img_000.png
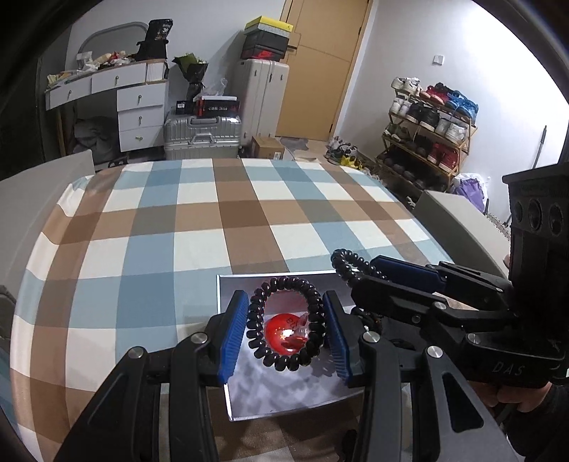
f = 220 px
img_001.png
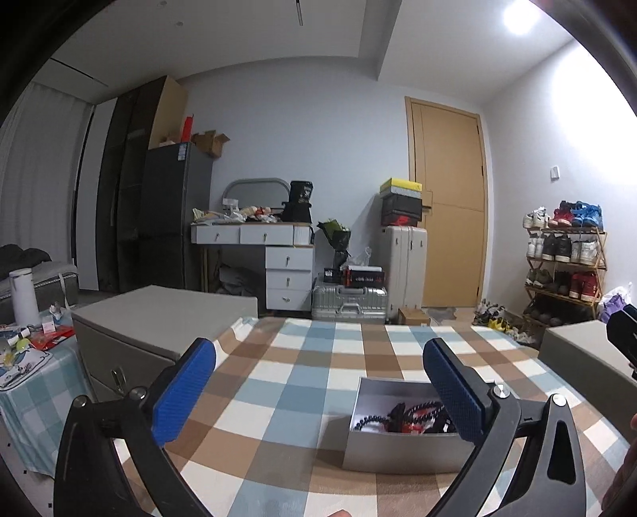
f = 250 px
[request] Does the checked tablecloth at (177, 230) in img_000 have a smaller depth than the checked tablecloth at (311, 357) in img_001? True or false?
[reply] true
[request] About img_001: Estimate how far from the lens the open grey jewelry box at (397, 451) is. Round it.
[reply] 0.17 m
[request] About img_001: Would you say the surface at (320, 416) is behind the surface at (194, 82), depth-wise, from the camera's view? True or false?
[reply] false
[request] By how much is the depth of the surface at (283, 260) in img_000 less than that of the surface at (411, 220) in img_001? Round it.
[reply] 1.46 m
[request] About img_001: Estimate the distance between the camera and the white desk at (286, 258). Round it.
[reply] 1.70 m
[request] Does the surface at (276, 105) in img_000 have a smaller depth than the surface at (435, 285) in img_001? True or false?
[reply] true
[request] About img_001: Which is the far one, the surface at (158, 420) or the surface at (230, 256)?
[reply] the surface at (230, 256)
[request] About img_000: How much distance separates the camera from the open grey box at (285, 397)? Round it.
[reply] 0.14 m
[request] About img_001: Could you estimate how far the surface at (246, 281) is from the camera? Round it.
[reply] 1.92 m
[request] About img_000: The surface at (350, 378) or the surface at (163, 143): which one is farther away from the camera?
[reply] the surface at (163, 143)
